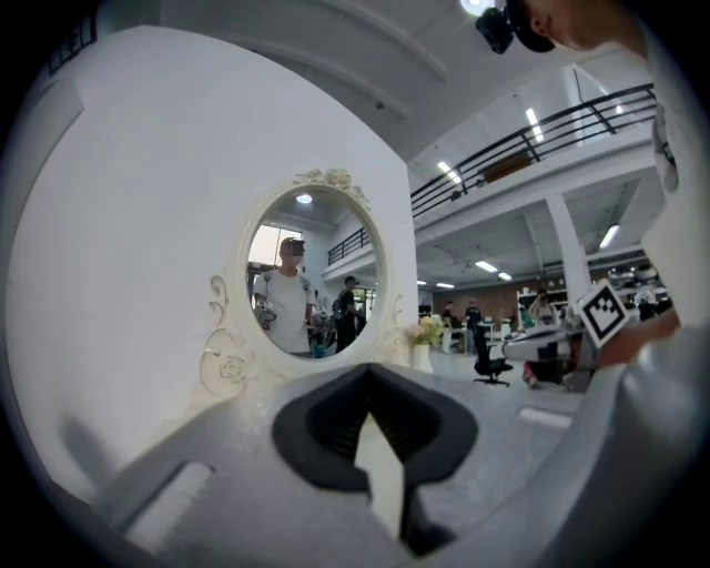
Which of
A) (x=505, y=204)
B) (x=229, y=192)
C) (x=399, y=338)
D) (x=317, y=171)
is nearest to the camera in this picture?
(x=229, y=192)

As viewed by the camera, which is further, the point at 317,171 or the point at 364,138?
the point at 364,138

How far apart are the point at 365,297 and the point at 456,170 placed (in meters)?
3.645

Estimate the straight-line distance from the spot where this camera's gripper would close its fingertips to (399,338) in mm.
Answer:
642

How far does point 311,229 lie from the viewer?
58.9 cm

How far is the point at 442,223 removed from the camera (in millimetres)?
2832

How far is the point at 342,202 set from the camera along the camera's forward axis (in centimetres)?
64.7

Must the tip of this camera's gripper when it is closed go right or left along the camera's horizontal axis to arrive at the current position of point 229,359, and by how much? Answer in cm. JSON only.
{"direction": "left", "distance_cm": 36.4}

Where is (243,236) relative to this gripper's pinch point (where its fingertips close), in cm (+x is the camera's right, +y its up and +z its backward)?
(-34.9, 18.7, -31.3)

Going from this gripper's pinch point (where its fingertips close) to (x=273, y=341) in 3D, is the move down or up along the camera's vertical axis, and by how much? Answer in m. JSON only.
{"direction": "down", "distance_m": 0.120}

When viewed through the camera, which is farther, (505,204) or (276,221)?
(505,204)

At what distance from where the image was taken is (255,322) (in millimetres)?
424

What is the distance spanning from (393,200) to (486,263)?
195.54 inches

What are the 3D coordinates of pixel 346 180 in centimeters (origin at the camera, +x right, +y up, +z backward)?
(-5.7, 42.8, -63.5)

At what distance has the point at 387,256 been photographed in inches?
27.10

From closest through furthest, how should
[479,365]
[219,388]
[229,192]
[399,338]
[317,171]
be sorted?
1. [219,388]
2. [229,192]
3. [317,171]
4. [399,338]
5. [479,365]

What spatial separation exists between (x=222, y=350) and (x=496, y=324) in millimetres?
7029

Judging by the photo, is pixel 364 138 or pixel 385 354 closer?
pixel 385 354

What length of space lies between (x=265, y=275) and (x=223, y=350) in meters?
0.246

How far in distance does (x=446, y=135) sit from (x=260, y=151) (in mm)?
4456

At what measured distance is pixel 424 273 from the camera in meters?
4.952

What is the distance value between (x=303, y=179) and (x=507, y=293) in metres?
7.077

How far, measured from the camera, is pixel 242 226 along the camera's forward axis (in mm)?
423

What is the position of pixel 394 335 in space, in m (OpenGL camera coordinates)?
(0.143, -0.225, -0.683)

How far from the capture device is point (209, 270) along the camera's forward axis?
36.4 centimetres

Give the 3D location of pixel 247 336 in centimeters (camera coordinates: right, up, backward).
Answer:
(-30.9, -14.9, -39.8)

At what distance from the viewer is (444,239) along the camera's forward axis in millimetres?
3103
